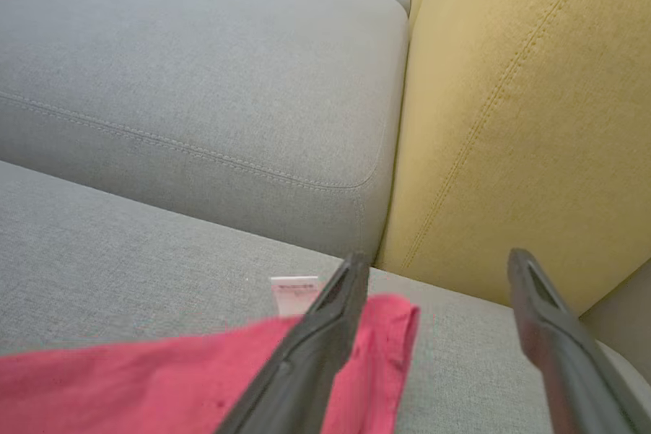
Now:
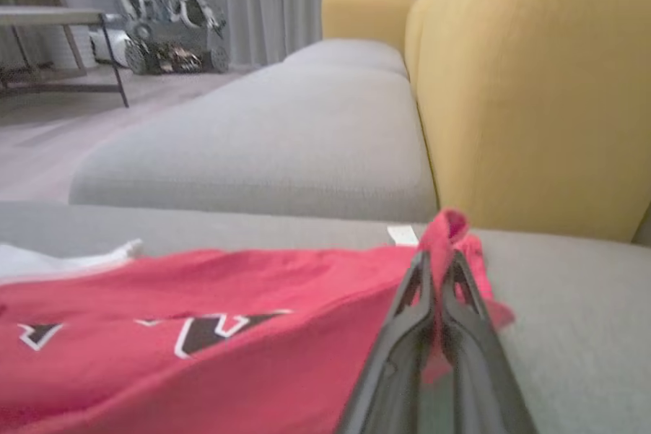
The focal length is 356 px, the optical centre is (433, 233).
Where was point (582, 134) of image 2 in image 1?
[581, 198]
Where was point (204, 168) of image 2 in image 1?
[72, 91]
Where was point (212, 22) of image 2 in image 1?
out of view
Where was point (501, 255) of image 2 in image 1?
[431, 363]
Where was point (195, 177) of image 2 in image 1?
[56, 102]
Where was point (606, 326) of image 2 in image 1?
out of view
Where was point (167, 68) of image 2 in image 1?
out of view
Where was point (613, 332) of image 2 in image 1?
out of view
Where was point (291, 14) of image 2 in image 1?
out of view
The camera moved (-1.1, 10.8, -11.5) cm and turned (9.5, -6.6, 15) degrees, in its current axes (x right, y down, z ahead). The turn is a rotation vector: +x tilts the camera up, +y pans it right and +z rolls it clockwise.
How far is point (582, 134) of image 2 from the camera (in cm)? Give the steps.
Same point in image 1: (581, 198)
Lens distortion: small
Without the rotation = (581, 198) rotated by (-9.5, 6.6, -15) degrees = (622, 212)
Disparity in y = 212 − 134 = 78 px
Pixels from centre = 212 − 233 = -21 px
Depth = (focal length × move down − pixels from centre × move ahead) / disparity = (356 × 10.8 − (-21) × (-11.5)) / 78 = (3844.8 − 241.5) / 78 = 3603.3 / 78 = 46.2 cm
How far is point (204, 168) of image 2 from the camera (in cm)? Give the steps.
Same point in image 1: (72, 91)
Lens distortion: too large to triangulate
Depth ≈ 51.8 cm
